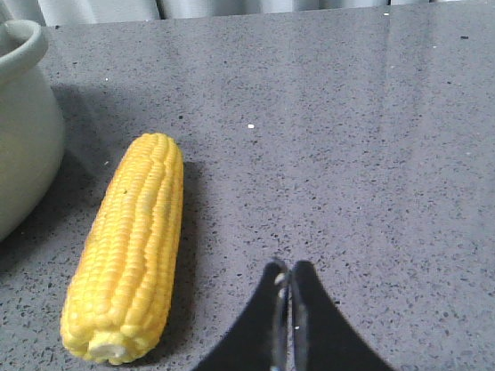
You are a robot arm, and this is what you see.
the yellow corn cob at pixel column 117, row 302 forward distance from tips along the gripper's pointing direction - 7 cm
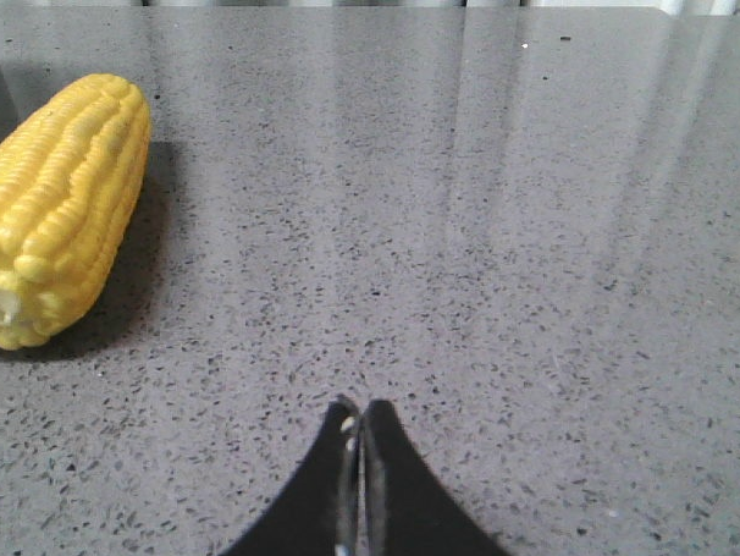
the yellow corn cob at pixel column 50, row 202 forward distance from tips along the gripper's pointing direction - 8 cm
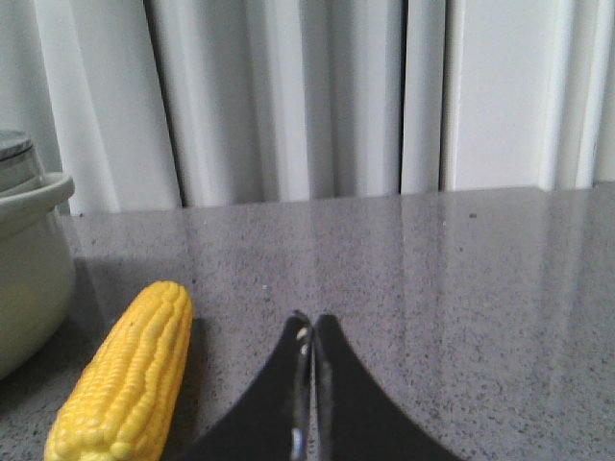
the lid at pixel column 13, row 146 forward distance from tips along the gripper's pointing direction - 19 cm
